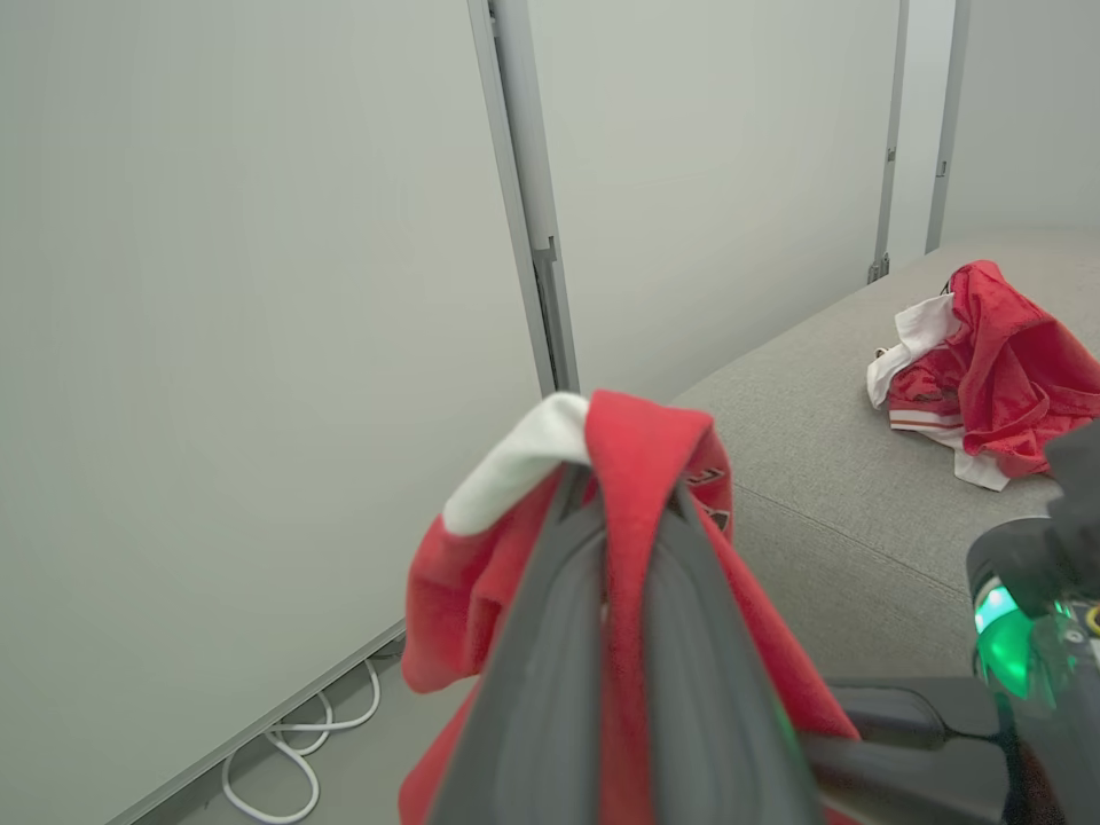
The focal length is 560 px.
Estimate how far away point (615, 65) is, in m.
0.74
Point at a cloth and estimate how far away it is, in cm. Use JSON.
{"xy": [988, 382], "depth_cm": 42.4}
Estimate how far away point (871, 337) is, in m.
0.67
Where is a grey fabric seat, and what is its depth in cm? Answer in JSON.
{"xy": [861, 519], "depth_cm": 43.7}
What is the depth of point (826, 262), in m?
1.33
